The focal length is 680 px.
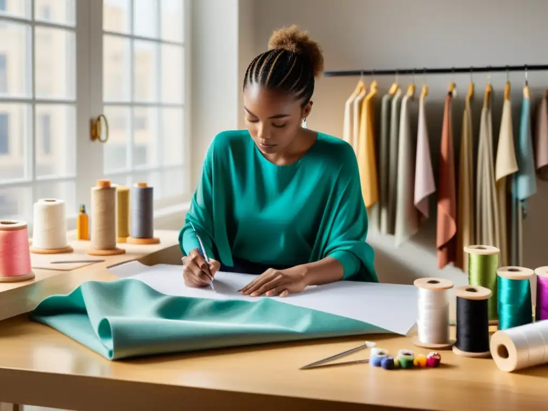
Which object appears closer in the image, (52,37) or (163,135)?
(52,37)

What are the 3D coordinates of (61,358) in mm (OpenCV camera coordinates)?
(-373, 269, 1196)

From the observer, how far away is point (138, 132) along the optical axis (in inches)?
121

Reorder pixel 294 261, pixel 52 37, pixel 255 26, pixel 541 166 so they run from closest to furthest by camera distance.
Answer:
pixel 294 261
pixel 52 37
pixel 541 166
pixel 255 26

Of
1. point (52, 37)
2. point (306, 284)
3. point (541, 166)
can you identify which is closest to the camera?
point (306, 284)

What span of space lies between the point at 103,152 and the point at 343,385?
1879 mm

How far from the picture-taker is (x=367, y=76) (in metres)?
3.45

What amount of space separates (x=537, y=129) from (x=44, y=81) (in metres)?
2.10

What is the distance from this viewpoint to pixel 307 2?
3.55 metres

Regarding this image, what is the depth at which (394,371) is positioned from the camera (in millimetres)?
1145

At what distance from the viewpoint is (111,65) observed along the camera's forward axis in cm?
279

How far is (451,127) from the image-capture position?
3.12 meters

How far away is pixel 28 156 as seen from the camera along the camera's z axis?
2.32 metres

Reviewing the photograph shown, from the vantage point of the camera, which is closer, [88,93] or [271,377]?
[271,377]

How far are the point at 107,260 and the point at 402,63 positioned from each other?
2.06 meters

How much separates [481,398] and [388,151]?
231 cm

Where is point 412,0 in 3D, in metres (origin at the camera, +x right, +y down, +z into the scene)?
(0.69, -1.02, 3.39)

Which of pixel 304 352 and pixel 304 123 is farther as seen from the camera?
pixel 304 123

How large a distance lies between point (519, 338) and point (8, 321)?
101 cm

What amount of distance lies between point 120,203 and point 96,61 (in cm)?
68

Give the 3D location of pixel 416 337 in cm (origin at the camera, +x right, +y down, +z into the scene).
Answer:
(28, 26, 132)

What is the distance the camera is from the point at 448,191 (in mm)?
3109

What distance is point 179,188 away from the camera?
3496 mm
